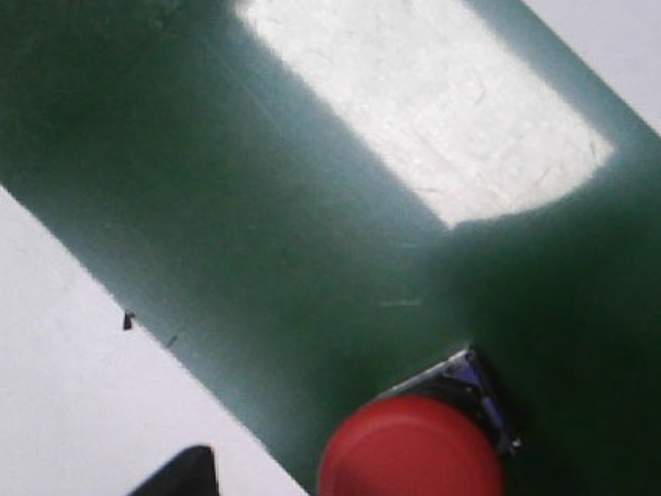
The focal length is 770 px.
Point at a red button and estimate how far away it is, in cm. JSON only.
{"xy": [411, 481], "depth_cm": 13.4}
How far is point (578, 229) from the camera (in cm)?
22.0
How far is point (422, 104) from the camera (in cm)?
22.3
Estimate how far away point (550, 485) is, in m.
0.226
